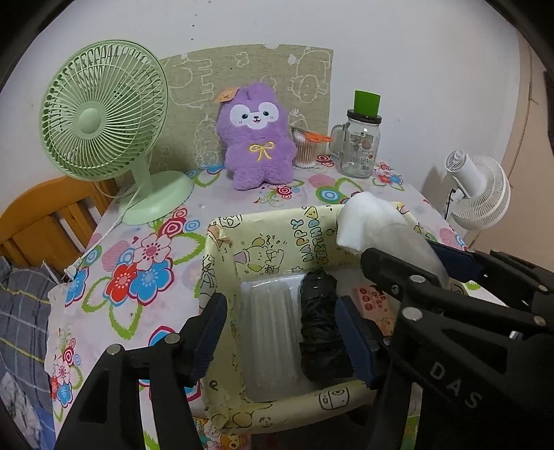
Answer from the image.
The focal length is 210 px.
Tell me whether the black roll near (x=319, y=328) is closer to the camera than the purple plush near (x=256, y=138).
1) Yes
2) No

1

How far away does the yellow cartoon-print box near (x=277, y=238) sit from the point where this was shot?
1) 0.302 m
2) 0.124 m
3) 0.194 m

3

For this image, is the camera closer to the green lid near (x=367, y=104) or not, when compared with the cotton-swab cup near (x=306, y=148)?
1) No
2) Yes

2

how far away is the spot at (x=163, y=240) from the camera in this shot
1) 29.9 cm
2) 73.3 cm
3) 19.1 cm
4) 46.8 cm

1

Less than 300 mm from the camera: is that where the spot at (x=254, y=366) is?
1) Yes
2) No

1

